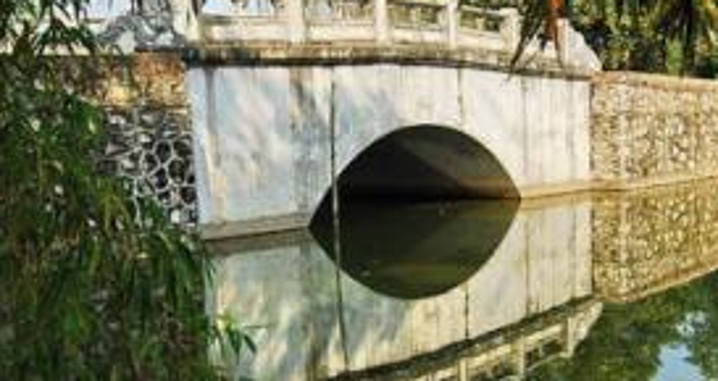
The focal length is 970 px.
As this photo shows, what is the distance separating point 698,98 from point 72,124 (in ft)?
60.3

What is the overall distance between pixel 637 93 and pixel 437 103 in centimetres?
514

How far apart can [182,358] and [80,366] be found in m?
0.32

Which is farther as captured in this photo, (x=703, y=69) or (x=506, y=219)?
(x=703, y=69)

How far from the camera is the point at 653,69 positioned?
23114 mm

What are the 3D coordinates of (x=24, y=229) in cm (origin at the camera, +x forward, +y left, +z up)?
(172, 55, -7)

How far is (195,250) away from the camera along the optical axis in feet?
6.32

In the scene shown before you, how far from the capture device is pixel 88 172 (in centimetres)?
173

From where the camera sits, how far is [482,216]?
14.2 meters

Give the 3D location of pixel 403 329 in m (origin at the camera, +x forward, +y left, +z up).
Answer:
(7.42, -0.35, -1.06)

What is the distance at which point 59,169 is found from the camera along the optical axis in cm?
171

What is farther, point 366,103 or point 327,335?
point 366,103

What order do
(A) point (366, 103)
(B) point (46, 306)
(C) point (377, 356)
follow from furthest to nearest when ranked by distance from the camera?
1. (A) point (366, 103)
2. (C) point (377, 356)
3. (B) point (46, 306)

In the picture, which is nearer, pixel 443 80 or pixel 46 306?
pixel 46 306

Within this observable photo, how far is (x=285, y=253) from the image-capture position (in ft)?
35.8

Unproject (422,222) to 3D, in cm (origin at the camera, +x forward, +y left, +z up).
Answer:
(1411, -93, -46)

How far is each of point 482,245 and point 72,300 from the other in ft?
32.8

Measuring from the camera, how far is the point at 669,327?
23.8 feet

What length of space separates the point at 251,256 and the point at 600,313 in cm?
424

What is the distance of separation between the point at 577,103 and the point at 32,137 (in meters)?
15.2

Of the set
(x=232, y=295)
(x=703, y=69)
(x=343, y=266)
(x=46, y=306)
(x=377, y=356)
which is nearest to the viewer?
(x=46, y=306)

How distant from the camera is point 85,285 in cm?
168

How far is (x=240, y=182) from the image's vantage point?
1169 centimetres
